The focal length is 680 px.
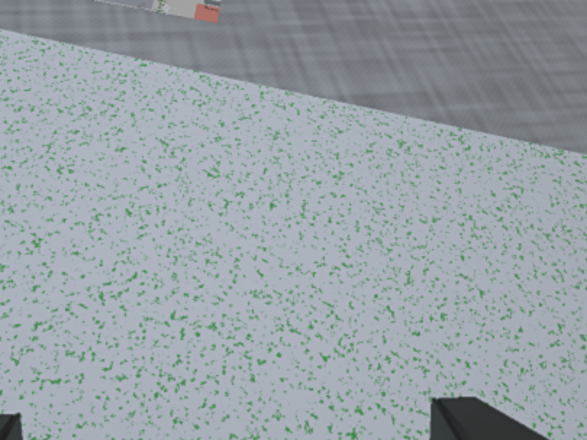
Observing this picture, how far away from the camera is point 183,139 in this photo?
0.24 metres

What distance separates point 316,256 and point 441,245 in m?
0.04

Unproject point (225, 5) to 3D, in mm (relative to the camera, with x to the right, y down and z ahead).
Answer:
(-30, -94, 291)

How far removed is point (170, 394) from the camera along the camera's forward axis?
0.611ft

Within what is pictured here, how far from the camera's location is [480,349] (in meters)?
0.22

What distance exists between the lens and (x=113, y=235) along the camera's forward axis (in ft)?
0.69

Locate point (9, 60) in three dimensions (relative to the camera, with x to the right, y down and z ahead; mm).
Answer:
(-106, -60, 244)

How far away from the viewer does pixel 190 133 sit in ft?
0.80

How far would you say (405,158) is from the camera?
0.26m

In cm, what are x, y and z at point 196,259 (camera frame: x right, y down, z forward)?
(-3.1, 1.2, 21.3)

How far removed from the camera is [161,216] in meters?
0.22

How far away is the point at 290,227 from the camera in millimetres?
228

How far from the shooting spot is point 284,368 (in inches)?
7.81
